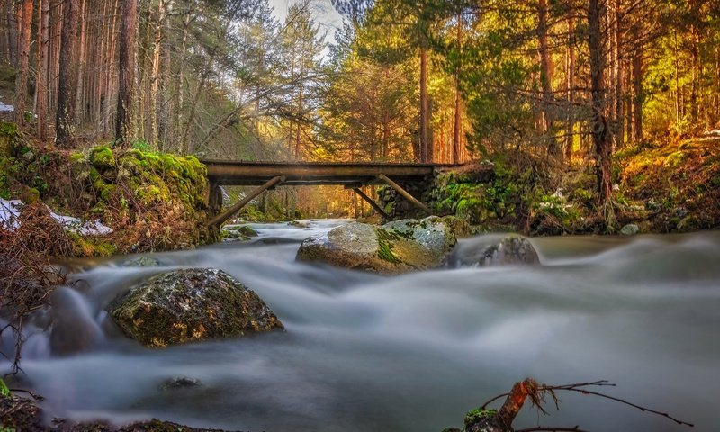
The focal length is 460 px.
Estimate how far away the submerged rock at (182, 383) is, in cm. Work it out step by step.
Edges: (158, 386), (200, 382)
True span: about 28.2 cm
Apparent span = sqrt((200 - 158)^2 + (386 - 382)^2) = 42 px
Depth = focal length * true span / apparent span = 460 * 28.2 / 42 = 308.9 cm
